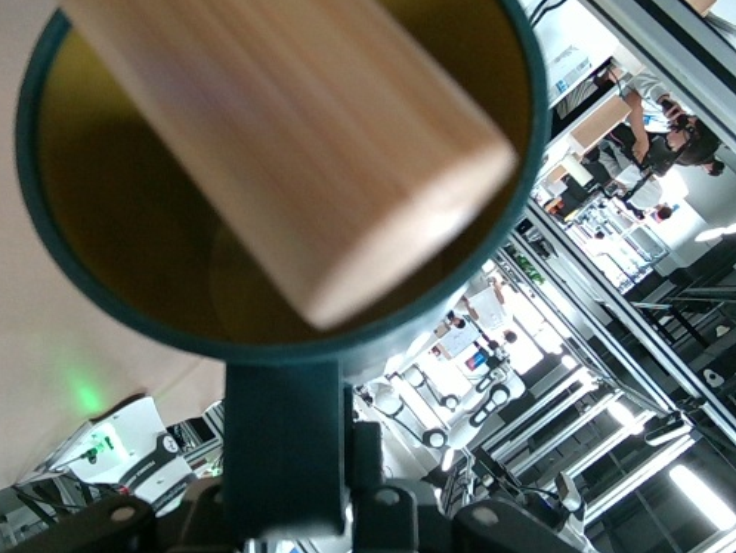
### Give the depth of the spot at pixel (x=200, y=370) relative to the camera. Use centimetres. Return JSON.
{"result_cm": 132.6}

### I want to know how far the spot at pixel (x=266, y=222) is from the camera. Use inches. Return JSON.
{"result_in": 3.2}

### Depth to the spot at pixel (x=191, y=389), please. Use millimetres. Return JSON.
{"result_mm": 1423}

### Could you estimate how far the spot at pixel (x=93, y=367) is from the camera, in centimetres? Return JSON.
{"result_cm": 86.4}

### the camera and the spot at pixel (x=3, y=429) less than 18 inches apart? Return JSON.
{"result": false}

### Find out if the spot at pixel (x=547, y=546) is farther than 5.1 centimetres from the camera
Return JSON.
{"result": true}

